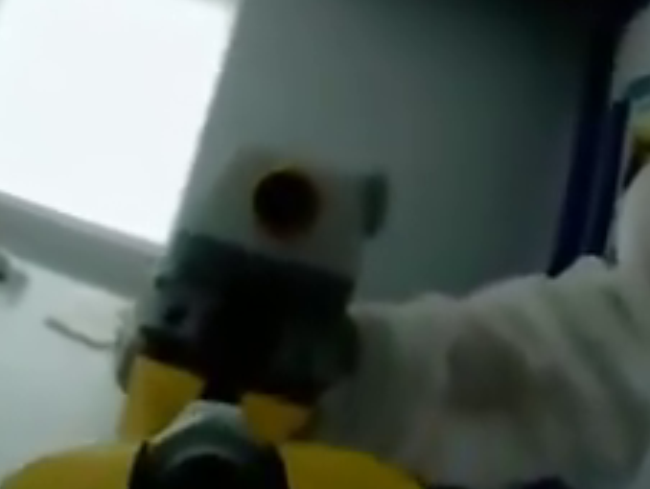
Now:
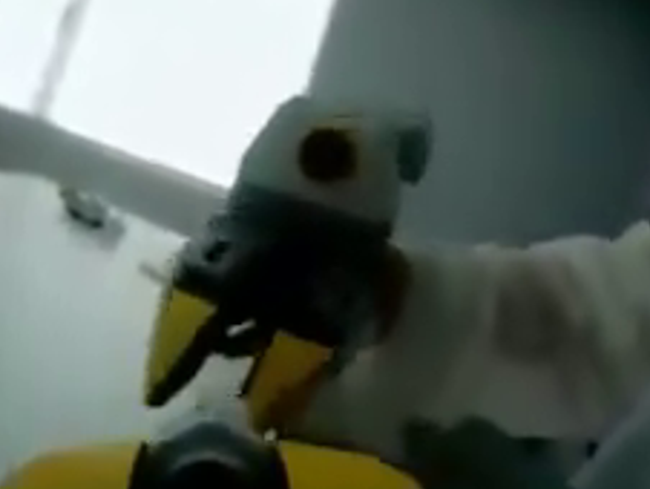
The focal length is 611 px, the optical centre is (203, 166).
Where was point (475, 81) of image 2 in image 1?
[371, 119]
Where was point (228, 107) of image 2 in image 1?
[125, 152]
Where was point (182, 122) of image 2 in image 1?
[82, 170]
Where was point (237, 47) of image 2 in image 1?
[132, 92]
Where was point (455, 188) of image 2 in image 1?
hidden
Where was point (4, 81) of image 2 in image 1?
out of view
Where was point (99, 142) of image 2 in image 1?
out of view
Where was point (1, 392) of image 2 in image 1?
out of view
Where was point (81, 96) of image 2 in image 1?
out of view
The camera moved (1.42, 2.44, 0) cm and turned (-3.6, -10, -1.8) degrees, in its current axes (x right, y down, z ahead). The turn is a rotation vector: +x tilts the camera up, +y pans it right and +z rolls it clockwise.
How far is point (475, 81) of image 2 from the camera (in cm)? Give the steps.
Match in image 1: (371, 119)
Lens distortion: too large to triangulate
Depth ≈ 224.2 cm
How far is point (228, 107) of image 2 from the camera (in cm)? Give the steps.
Match in image 1: (125, 152)
Lens distortion: small
Corrected for the turn = (125, 152) rotated by (3.6, 10, 1.8) degrees = (233, 113)
Disparity in y = 113 - 107 = 6 px, too small to triangulate
Depth ≈ 251.5 cm
